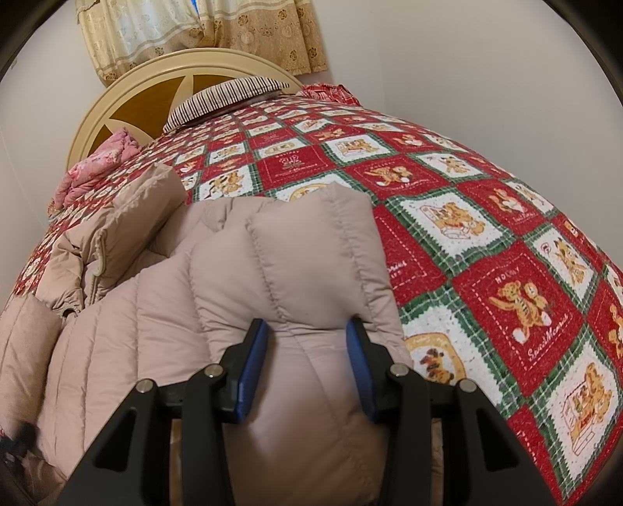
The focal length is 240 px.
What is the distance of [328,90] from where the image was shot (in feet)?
3.613

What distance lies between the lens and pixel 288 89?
3.784ft

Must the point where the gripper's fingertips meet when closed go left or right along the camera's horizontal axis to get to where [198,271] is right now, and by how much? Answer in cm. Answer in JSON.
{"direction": "left", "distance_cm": 6.2}

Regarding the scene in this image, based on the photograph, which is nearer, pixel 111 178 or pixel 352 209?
pixel 352 209

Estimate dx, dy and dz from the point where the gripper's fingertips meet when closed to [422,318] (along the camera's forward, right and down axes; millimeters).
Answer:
(3, 69, -5)

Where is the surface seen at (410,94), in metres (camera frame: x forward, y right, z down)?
(1.113, 0.641, -1.079)

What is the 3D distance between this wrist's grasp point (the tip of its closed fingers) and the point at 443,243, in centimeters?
12.2

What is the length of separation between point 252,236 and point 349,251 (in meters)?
0.050

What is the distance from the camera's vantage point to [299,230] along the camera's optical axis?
117 mm

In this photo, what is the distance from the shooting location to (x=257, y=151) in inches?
14.50

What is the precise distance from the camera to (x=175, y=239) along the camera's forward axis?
0.185 metres

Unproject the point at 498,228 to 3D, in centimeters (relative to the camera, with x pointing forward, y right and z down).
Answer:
(16.2, 17.0, -3.4)

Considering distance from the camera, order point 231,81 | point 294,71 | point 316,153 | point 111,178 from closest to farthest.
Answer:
point 316,153 < point 111,178 < point 231,81 < point 294,71

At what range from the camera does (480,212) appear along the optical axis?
18.0 cm

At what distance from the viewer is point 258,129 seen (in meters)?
0.491

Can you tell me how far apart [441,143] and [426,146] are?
5.1cm

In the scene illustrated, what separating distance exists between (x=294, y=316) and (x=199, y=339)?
50 mm

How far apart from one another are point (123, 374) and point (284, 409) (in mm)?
92

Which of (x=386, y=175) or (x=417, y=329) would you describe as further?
(x=386, y=175)

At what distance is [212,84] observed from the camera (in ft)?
3.325

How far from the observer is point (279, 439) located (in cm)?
7.3

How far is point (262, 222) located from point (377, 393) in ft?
0.313

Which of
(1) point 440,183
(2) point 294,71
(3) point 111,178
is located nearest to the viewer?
(1) point 440,183

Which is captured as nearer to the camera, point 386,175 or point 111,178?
point 386,175

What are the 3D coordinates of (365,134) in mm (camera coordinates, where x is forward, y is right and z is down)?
(345, 96, -219)

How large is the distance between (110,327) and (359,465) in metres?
0.160

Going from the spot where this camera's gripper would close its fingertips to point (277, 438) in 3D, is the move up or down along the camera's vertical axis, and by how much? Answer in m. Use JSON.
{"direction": "down", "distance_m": 0.028}
